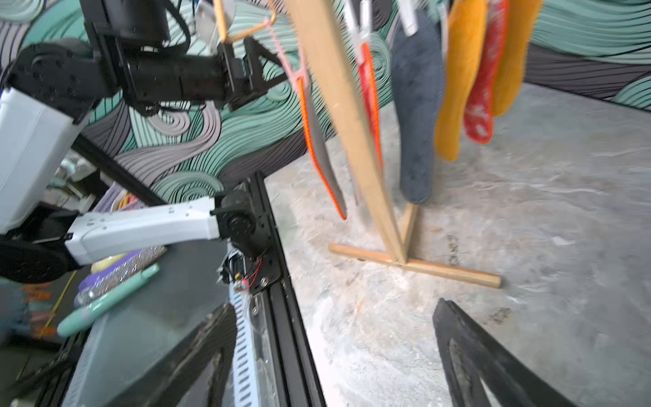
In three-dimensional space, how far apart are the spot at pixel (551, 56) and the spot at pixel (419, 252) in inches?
roughly 21.1 in
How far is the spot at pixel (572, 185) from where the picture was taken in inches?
roughly 15.0 in
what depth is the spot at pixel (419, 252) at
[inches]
roughly 15.8 in
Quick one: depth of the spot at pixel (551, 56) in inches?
roughly 20.5 in
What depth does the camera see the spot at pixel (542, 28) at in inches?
roughly 20.2 in
